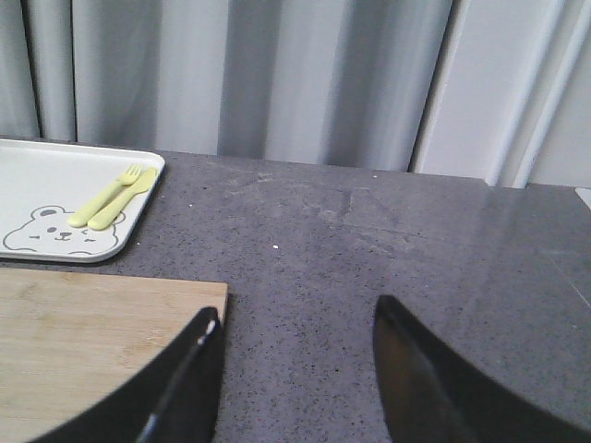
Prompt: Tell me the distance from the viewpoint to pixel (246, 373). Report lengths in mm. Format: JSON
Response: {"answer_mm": 373}

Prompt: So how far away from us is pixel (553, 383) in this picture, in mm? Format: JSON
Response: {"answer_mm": 400}

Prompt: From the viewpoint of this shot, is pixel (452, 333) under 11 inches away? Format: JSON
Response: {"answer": false}

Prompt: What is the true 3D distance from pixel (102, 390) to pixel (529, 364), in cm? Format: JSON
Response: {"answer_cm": 36.3}

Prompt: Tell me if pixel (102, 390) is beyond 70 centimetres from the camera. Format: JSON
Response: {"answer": false}

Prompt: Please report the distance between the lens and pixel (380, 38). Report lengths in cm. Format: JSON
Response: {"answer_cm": 67.0}

